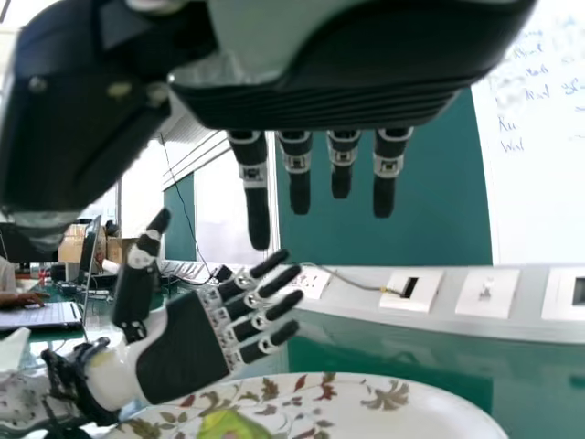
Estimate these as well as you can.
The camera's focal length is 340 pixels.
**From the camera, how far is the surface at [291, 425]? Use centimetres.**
25.4

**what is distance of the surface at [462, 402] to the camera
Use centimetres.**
23.1

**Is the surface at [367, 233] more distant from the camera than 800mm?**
no

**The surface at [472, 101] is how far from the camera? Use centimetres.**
47.4

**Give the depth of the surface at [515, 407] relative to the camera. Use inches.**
9.1

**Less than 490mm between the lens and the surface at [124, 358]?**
yes

